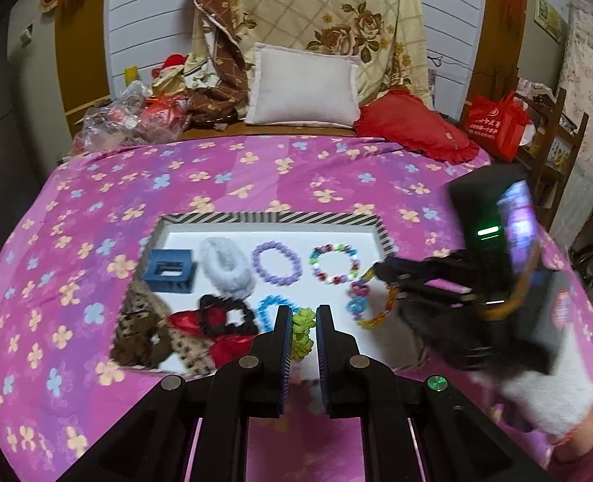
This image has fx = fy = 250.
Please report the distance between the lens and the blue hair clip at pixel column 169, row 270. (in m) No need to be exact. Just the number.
0.30
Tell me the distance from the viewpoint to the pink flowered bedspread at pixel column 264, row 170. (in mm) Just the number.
499
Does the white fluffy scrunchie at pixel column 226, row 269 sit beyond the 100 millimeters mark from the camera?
yes
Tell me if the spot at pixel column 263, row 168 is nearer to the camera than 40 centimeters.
no
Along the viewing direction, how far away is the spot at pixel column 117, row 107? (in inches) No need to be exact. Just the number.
26
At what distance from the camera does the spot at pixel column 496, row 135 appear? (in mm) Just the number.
815
